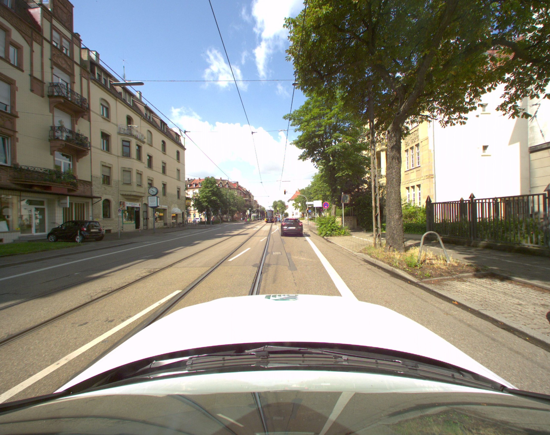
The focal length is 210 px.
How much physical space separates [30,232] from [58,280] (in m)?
18.2

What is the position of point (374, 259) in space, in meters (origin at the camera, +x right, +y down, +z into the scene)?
(3.34, 1.48, 7.21)

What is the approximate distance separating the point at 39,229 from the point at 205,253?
17.8m

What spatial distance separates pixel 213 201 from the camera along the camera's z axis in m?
57.9

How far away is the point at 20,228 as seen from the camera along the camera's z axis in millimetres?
14312

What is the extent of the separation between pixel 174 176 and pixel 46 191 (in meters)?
21.8

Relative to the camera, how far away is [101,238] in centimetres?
1578

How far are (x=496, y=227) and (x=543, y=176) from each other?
6426 millimetres

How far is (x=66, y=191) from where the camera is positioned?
16528mm

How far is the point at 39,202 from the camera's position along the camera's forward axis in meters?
16.6

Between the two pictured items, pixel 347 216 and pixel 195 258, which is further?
pixel 347 216

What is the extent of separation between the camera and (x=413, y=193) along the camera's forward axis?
21.5m

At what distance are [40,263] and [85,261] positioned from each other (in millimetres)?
1476

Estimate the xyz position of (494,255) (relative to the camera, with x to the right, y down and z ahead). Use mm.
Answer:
(7165, 1280, 6847)

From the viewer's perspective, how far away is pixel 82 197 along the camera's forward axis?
18131 millimetres

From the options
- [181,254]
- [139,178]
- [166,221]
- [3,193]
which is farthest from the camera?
[166,221]

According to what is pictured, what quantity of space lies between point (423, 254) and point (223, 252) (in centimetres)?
766

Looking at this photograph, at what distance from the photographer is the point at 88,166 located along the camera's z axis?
1961 centimetres

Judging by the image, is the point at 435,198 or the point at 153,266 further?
the point at 435,198

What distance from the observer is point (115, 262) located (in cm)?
764

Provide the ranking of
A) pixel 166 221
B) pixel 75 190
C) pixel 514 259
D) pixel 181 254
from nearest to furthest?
pixel 514 259 < pixel 181 254 < pixel 75 190 < pixel 166 221

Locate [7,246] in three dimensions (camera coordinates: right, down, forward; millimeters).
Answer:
(-14685, 1584, 11126)

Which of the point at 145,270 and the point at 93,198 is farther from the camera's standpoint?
the point at 93,198
